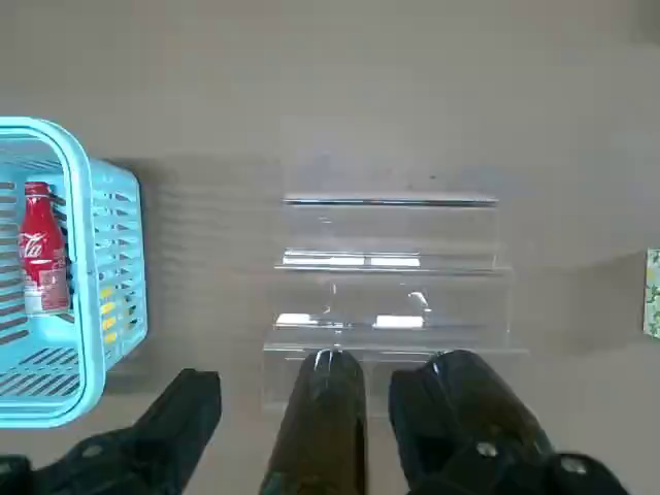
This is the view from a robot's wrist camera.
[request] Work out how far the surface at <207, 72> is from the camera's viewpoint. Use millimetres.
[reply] The depth is 546 millimetres.
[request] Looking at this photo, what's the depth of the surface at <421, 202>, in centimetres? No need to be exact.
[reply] 55 centimetres or so.
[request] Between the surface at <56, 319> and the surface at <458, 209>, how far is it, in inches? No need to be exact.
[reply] Somewhere around 24 inches.
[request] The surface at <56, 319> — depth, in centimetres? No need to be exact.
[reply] About 59 centimetres.
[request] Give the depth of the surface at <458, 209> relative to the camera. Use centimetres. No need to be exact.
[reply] Somewhere near 55 centimetres.
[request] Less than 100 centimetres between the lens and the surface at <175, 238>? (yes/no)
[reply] Yes.
